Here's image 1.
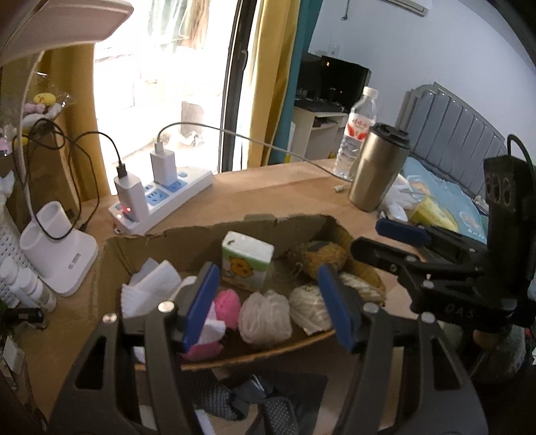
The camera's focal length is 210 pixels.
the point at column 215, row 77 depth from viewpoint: 115.3 cm.
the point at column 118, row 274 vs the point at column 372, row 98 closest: The point at column 118, row 274.
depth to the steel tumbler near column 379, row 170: 31.7 cm.
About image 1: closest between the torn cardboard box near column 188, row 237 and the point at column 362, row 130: The torn cardboard box near column 188, row 237.
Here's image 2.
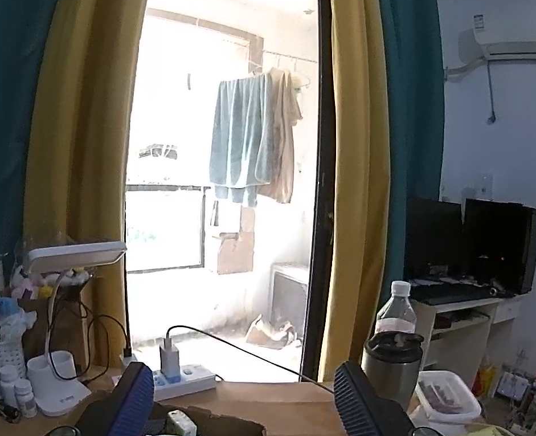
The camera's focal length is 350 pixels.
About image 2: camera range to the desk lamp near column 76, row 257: 40.4 cm.
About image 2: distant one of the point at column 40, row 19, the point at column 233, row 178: The point at column 233, row 178.
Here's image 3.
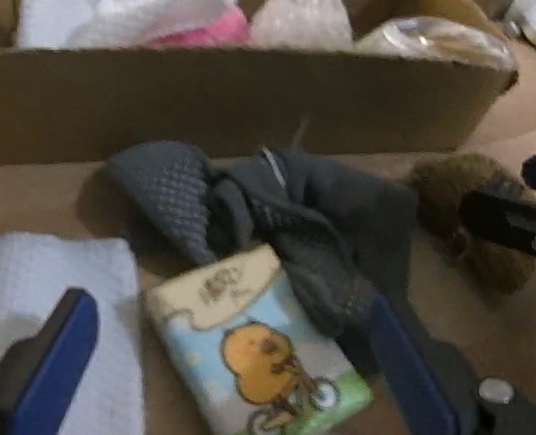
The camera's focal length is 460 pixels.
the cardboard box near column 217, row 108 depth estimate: 17.5 cm.
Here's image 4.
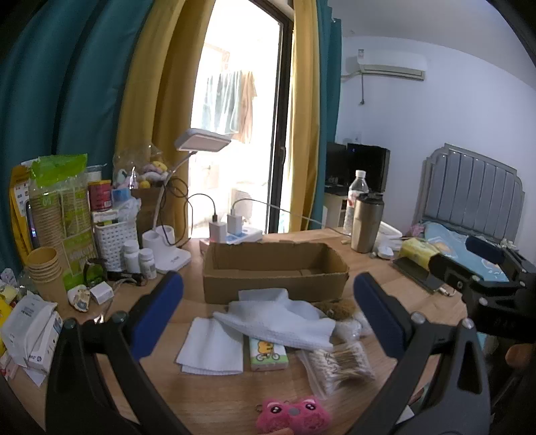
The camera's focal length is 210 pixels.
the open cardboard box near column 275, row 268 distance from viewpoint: 45.3 cm.
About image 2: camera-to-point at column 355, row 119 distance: 109.3 cm.
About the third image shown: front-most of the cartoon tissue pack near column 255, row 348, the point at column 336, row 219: The cartoon tissue pack near column 255, row 348.
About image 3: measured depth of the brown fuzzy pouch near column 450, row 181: 19.4 cm.
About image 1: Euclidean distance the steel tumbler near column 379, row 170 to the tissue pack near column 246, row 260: 28.0 cm.
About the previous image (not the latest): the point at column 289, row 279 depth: 14.8 cm.
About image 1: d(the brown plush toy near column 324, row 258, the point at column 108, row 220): 32.5 cm.
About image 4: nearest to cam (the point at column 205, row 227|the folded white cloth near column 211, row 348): The folded white cloth near column 211, row 348.
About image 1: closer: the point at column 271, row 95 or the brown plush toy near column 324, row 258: The brown plush toy near column 324, row 258.
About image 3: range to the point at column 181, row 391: 14.2 cm.
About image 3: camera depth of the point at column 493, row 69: 19.1 cm.
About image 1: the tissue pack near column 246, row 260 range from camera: 18.6 cm.
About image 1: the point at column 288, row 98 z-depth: 92.3 cm.
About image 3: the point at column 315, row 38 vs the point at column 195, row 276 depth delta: 3.3 cm.
